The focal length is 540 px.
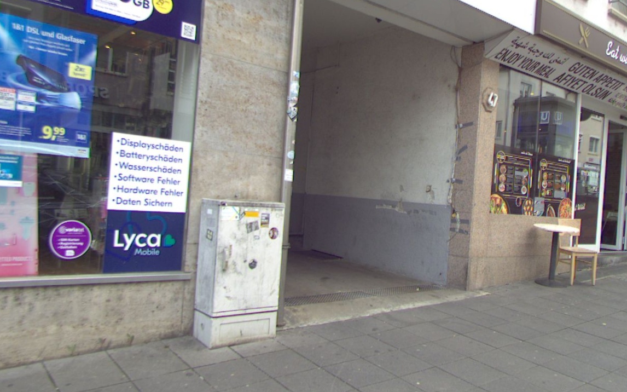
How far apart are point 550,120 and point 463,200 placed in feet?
11.4

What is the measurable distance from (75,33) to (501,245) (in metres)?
5.36

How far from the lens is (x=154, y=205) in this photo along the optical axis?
4.29 meters

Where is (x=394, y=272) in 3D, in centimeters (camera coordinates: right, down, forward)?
(112, 101, 736)

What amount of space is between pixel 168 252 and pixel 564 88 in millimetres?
6704

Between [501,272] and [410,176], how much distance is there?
1716 mm

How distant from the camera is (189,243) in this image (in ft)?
14.5

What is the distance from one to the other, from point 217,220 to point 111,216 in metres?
0.75

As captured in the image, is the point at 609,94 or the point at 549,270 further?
the point at 609,94

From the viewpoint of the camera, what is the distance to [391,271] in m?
7.39

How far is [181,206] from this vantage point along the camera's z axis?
4430mm

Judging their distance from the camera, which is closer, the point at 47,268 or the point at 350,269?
the point at 47,268

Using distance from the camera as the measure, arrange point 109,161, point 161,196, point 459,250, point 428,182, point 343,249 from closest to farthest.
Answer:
1. point 109,161
2. point 161,196
3. point 459,250
4. point 428,182
5. point 343,249

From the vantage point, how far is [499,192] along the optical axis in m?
6.85

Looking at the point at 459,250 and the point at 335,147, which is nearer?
the point at 459,250

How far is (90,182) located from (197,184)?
797 mm

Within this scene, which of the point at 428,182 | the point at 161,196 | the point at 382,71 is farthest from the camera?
the point at 382,71

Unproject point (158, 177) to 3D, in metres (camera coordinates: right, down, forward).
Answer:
(-1.19, -0.14, 4.29)

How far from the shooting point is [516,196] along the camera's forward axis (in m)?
7.07

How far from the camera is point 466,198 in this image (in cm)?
661

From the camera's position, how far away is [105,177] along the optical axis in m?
4.02

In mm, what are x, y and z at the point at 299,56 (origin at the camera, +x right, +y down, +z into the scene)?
(-120, -1150, 4653)

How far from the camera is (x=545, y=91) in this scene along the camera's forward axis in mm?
8651
